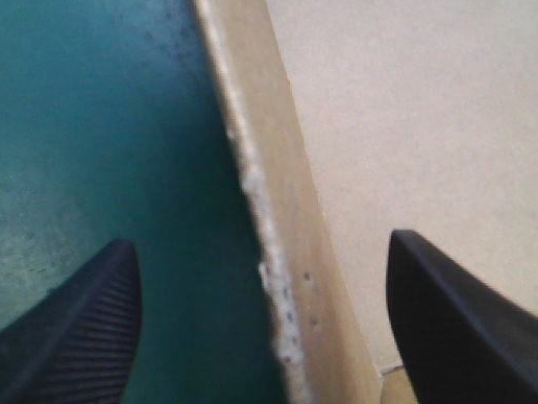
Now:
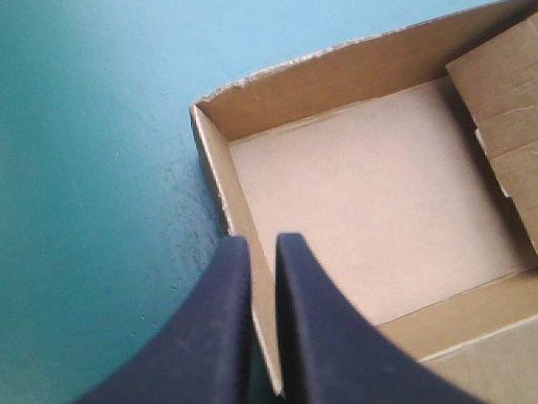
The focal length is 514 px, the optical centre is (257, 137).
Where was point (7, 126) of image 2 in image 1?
out of view
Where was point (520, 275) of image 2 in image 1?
out of view
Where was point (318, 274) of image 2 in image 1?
on the gripper
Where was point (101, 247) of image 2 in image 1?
out of view
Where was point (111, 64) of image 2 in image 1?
out of view
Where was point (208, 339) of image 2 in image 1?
on the gripper
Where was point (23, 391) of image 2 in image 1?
out of view
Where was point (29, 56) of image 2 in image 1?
out of view
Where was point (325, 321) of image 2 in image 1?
on the gripper
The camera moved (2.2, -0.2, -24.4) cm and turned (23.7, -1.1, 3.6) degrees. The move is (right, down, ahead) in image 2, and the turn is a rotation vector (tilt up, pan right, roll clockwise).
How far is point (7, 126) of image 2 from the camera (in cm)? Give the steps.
Same point in image 1: out of view, so can't triangulate
Estimated depth ≈ 44.3 cm
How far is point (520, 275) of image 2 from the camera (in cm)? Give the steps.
Same point in image 1: out of view, so can't triangulate
Estimated depth ≈ 41.1 cm
